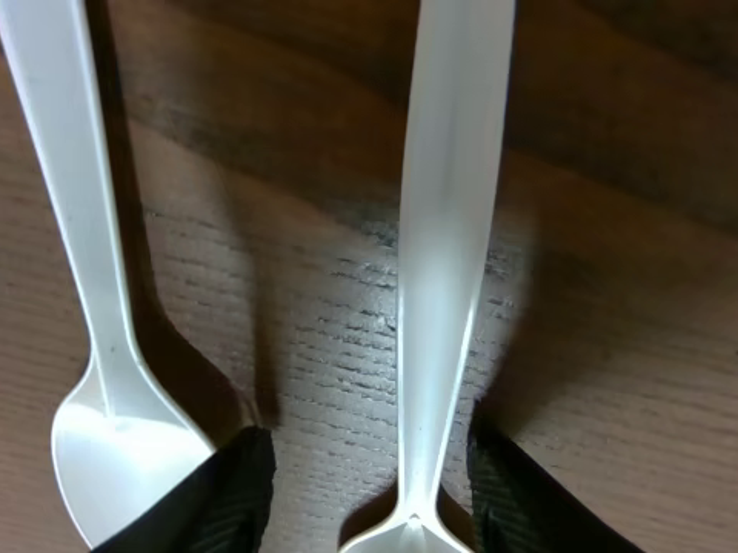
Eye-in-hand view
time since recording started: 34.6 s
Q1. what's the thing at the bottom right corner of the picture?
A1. it's a black ridged gripper finger.

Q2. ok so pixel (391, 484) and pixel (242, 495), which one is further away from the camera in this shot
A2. pixel (391, 484)

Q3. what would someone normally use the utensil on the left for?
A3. it's normally used for scooping up and eating food, or for stirring.

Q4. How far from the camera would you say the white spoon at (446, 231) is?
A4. 0.068 m

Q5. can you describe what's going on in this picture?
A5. two pale plastic utensils are lying on a brown wood-grain surface, seen from close up. black gripper fingers reach in from the bottom edge, on either side of the one nearer the middle. light reflects off the surface and there are dark shadows around the utensils.

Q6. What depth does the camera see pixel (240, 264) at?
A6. 0.076 m

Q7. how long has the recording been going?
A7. it's been going for 34.6 seconds.

